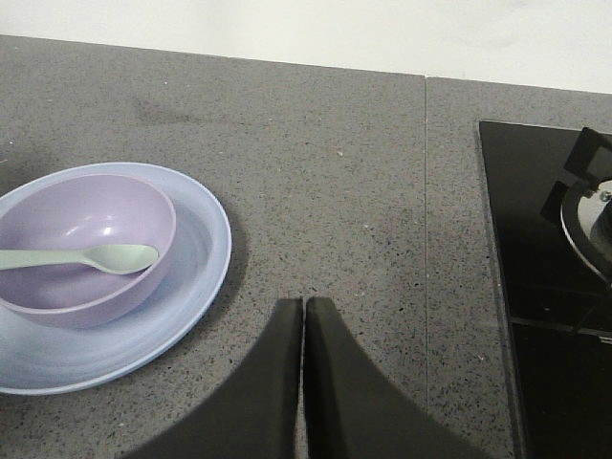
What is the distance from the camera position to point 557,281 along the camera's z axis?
1.278 ft

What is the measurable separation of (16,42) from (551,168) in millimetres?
734

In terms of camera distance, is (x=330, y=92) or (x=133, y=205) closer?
(x=133, y=205)

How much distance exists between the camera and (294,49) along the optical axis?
0.650 m

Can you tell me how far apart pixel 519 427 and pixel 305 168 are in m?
0.299

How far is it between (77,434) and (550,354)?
32.4 centimetres

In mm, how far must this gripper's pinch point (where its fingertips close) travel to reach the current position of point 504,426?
255

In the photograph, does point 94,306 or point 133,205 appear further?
point 133,205

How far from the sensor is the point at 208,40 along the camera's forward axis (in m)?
0.662

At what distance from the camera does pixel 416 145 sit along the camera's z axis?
53.1cm

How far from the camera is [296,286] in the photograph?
15.28 inches

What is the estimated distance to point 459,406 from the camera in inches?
12.60

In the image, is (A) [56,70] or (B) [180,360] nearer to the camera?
(B) [180,360]

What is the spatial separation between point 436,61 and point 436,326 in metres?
0.396

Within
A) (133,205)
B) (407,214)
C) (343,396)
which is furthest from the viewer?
(407,214)

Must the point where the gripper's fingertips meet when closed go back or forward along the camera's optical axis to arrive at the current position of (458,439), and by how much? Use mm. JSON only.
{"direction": "back", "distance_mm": 57}

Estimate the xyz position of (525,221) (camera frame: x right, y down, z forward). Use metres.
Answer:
(0.201, 0.009, 0.440)

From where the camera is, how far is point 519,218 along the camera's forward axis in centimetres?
44.3

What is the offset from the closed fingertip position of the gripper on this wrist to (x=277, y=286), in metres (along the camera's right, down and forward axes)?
(-0.024, 0.032, 0.267)

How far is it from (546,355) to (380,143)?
0.276 metres

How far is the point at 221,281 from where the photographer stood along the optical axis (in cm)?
35.1

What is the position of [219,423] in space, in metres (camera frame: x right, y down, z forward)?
(-0.012, 0.029, 0.066)

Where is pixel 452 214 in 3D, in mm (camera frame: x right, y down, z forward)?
(139, 3, 452)

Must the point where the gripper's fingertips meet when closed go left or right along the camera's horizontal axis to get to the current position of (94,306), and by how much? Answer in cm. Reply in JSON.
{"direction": "left", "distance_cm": 13.4}

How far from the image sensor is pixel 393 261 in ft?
1.343

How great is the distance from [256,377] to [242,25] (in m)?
0.628

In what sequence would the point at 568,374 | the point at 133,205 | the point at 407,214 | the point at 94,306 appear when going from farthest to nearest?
the point at 407,214 → the point at 133,205 → the point at 568,374 → the point at 94,306
